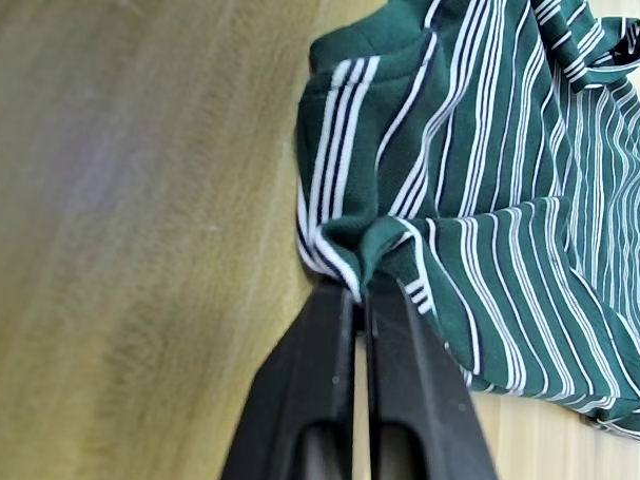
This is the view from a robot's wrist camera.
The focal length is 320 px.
Q: For the point at (118, 307) and the point at (419, 59), which is farther from the camera?
(a) the point at (118, 307) (b) the point at (419, 59)
A: (b)
Q: What distance separates the point at (180, 15) from the camera?
(a) 3.3 inches (b) 4.9 inches (c) 7.1 inches (d) 10.4 inches
A: (a)
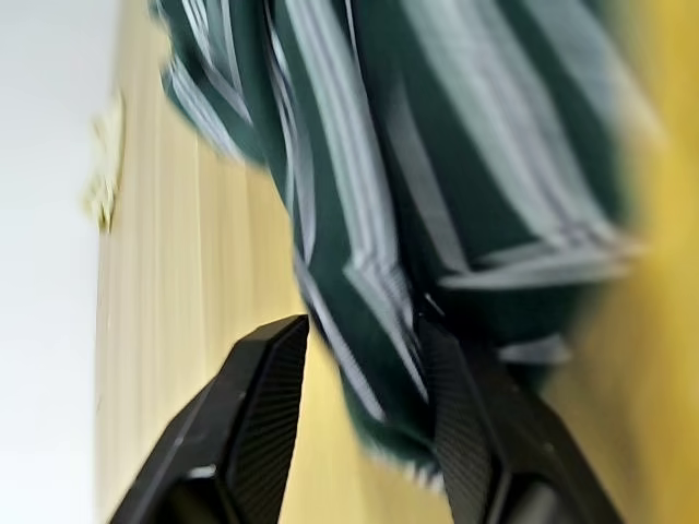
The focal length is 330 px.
Q: For the point at (495, 79) and the point at (227, 206), which is farther from the camera?
(a) the point at (495, 79) (b) the point at (227, 206)
A: (b)
Q: What distance separates the point at (646, 296) from the camera?
(a) 1.9 inches (b) 4.9 inches (c) 3.1 inches (d) 7.9 inches
A: (c)
